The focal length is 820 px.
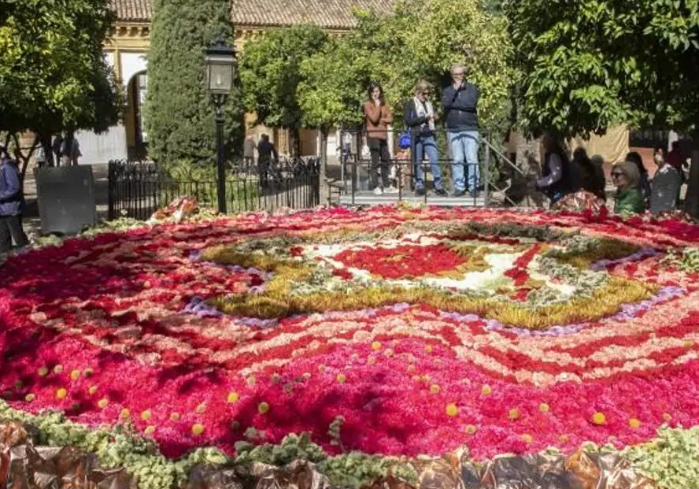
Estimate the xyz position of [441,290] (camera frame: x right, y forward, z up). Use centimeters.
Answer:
(63, 555, -31)

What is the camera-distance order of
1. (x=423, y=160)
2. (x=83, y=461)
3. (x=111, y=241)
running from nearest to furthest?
1. (x=83, y=461)
2. (x=111, y=241)
3. (x=423, y=160)

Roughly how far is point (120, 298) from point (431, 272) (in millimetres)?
2336

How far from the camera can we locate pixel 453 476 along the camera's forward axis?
290 cm

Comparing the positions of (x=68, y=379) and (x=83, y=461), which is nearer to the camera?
(x=83, y=461)

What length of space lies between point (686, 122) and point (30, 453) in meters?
12.0

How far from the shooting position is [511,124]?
18.5 meters

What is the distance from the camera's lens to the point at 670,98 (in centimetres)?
1076

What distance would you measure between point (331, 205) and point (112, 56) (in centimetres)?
2798

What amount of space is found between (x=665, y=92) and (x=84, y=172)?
8549 millimetres

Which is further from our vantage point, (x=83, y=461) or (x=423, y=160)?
(x=423, y=160)

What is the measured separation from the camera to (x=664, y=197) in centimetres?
995

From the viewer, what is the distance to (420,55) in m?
16.5

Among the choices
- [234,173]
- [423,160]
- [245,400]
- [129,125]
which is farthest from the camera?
[129,125]

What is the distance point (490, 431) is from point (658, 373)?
1.08 meters

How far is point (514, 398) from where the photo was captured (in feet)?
12.2

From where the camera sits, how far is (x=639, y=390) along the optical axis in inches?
150

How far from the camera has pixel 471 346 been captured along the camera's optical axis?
435cm

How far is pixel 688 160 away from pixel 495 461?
21.9 m

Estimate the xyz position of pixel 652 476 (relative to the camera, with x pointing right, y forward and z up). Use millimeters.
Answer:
(1168, 3107, -894)

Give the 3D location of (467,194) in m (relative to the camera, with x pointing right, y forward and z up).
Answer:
(1.66, 11.46, 0.71)

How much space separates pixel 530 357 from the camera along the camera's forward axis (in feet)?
13.9

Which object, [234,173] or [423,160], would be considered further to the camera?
[234,173]
